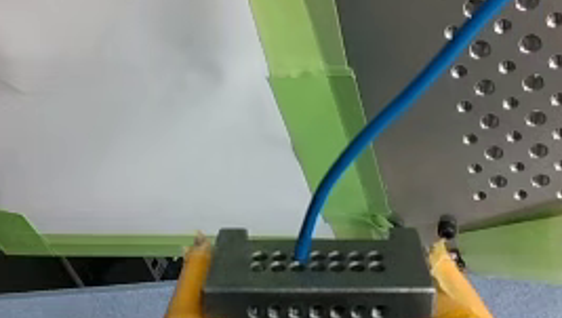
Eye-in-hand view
[request] How far back from the lens is pixel x=188, y=68? Answer in centimetres.
[reply] around 33.0 centimetres
[request] Find the difference in distance from the camera, pixel x=495, y=255 versus pixel x=516, y=26. Answer in centimetres.
[reply] around 9.5 centimetres
[request] Is it the case that pixel x=139, y=180 is closer to the camera than pixel x=72, y=3? (Y/N)
[reply] N
[request] need distance pixel x=139, y=180 to pixel x=516, y=26
Answer in centimetres.
[reply] around 25.0 centimetres
